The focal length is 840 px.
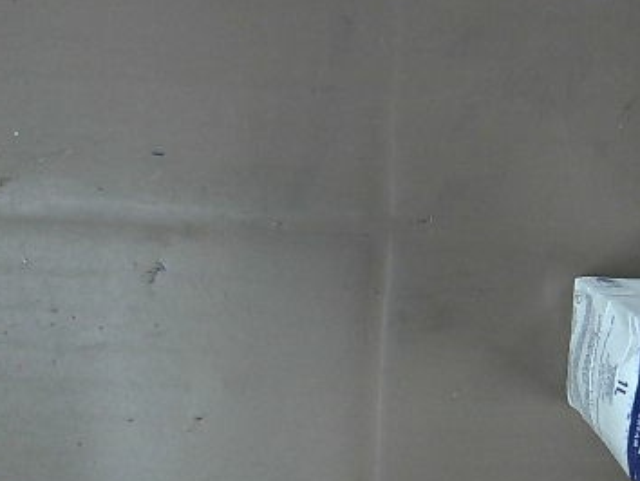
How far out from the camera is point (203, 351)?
1.453ft

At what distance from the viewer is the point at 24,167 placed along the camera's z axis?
43.8 centimetres

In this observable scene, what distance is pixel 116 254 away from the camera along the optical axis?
1.444ft

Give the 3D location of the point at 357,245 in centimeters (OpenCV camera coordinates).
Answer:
(1.9, 0.2, 43.4)

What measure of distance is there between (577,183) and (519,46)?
0.245ft

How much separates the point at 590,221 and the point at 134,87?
241mm

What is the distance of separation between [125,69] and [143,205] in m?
0.068

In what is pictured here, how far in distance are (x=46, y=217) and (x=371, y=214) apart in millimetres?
167

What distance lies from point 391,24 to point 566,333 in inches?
7.16

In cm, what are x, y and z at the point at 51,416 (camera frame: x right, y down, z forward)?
(-14.3, 9.4, 45.0)

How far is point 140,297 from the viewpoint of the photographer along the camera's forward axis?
0.442 metres

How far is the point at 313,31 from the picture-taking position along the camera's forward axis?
42.6 centimetres

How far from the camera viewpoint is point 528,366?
1.431ft

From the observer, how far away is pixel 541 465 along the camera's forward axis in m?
0.441

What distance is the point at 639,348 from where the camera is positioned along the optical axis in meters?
0.329

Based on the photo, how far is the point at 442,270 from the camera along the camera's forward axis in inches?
17.07

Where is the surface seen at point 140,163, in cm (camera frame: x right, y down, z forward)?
(-9.1, -3.9, 43.5)
